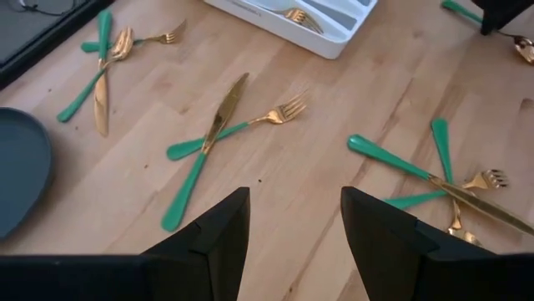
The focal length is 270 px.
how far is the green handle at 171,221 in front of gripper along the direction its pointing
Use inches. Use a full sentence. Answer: Ignoring sideways offset, the green handle at 171,221 is ahead of the fingertips along the approach axis by 6.6 in.
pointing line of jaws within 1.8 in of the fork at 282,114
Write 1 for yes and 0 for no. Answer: 1
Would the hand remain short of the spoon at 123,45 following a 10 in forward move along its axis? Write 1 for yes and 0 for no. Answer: 1
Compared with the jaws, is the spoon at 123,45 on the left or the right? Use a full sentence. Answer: To center on the spoon at 123,45, the arm must translate left.
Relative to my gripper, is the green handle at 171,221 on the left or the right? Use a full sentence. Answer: In this image, the green handle at 171,221 sits on the gripper's left.
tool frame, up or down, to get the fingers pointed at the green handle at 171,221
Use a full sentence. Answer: To aim directly at the green handle at 171,221, the end effector must shift, in its own frame, down.
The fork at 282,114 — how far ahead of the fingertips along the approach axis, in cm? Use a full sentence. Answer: The axial distance from the jaws to the fork at 282,114 is 26.2 cm.
